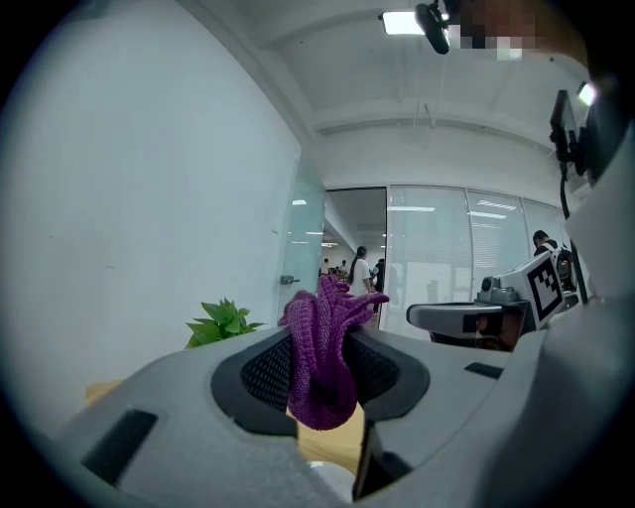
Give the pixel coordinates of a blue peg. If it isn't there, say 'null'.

null

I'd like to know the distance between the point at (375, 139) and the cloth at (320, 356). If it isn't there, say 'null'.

110.4 inches

